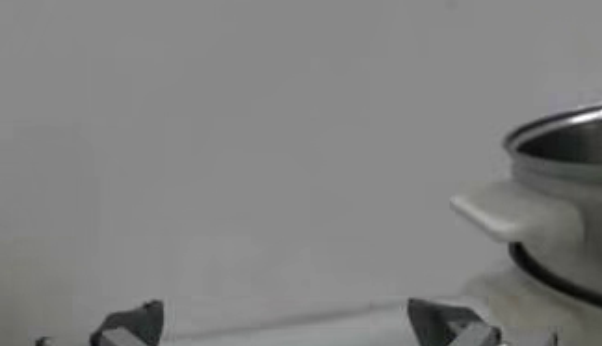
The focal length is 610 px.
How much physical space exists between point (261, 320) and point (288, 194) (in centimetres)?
15.3

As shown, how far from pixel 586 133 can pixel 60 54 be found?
0.517m

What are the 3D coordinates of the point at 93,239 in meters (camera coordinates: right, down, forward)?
(-0.239, 0.076, 0.686)

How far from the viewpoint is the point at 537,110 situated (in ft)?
2.246

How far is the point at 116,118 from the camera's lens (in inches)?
26.07

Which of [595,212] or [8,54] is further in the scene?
[8,54]

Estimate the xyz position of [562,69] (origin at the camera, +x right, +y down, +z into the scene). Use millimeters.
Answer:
(280, -111, 677)

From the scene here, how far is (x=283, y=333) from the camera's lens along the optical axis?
2.248 feet

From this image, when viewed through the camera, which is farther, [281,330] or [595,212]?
[281,330]

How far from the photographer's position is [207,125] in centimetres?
66.9

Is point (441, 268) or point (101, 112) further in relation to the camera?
point (441, 268)

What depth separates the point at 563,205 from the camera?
32.7 centimetres

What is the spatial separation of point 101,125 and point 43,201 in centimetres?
11.2

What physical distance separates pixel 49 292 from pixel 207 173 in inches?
9.30

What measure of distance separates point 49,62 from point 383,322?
46.4 cm

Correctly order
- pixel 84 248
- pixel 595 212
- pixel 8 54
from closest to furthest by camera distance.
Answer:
pixel 595 212 → pixel 8 54 → pixel 84 248

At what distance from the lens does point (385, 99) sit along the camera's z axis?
673 mm

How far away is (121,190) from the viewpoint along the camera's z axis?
0.678m

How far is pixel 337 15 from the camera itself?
0.653 m

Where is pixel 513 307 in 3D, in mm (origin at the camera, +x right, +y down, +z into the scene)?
(125, 80, 370)

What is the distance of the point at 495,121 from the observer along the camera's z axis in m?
0.684

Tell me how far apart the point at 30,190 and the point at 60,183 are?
3.6 centimetres

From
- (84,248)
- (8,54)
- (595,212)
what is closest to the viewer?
(595,212)
